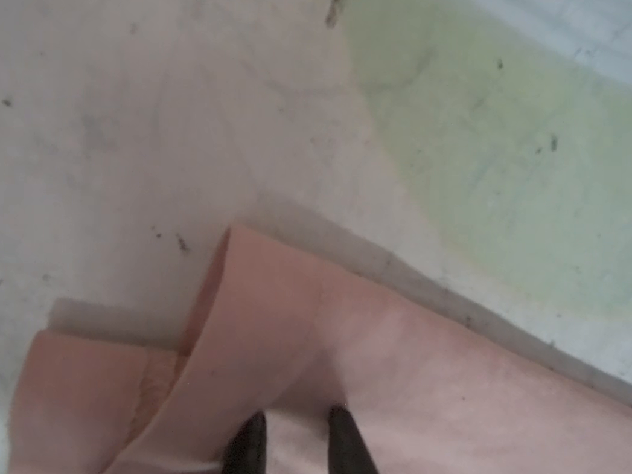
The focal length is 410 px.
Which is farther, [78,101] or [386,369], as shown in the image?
[386,369]

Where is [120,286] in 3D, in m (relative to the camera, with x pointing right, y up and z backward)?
(-0.039, -0.009, -0.081)

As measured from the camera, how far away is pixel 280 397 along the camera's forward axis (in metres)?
0.095

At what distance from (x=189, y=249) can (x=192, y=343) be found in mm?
20

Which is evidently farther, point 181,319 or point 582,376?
point 582,376

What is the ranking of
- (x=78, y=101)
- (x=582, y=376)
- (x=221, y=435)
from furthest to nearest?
(x=582, y=376) > (x=221, y=435) > (x=78, y=101)

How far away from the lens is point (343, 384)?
0.322ft

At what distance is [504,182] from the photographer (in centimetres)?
9.6

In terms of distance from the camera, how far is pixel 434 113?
8.6 cm

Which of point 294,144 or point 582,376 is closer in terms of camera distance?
point 294,144

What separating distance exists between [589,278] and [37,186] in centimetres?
13.1

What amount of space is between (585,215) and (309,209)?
7.2cm

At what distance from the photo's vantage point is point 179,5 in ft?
0.221

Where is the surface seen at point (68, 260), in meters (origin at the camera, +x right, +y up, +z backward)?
(-0.048, -0.004, -0.077)

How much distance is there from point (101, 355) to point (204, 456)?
31 mm

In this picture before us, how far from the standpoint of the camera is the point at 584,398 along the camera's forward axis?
0.409 feet

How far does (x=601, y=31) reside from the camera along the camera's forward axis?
8.9cm

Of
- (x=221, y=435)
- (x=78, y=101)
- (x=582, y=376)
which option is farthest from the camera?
(x=582, y=376)

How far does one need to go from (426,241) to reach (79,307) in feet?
0.246

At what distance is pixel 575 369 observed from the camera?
4.80 inches

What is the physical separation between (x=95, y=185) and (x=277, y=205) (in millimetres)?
35

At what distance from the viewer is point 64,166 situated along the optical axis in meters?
0.071

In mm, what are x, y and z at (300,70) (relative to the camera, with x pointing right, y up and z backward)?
(-3, 30, -76)
